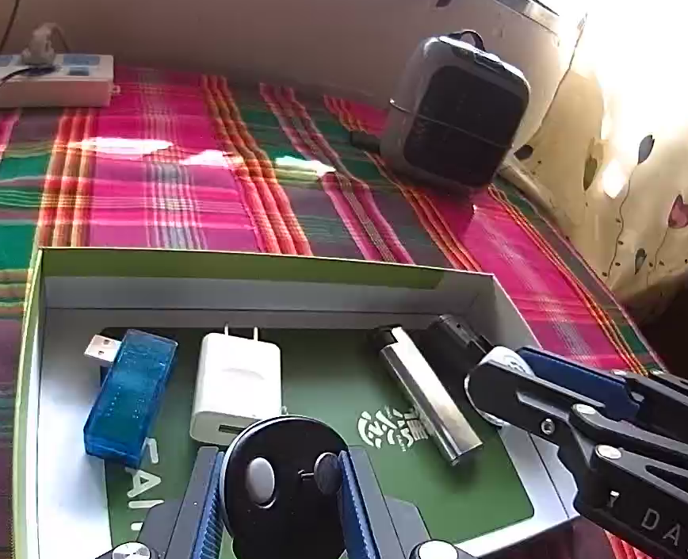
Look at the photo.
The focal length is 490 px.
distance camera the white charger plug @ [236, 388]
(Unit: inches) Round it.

7

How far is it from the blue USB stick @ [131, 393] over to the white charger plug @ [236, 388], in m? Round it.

0.04

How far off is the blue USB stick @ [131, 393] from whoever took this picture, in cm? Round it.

16

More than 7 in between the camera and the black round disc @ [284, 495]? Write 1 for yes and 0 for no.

0

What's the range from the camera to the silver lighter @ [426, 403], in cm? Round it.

22

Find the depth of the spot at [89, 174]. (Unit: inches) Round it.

11

